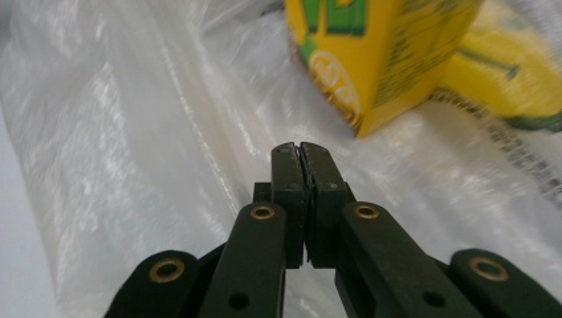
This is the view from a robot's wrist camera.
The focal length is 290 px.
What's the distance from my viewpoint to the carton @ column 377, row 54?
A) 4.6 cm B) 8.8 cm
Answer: B
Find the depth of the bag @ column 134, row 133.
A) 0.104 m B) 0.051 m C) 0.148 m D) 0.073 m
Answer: C
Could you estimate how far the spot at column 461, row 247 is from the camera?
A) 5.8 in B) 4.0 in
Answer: B
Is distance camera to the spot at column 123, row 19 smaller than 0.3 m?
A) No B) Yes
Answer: B
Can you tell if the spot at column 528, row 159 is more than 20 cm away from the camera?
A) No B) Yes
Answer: A
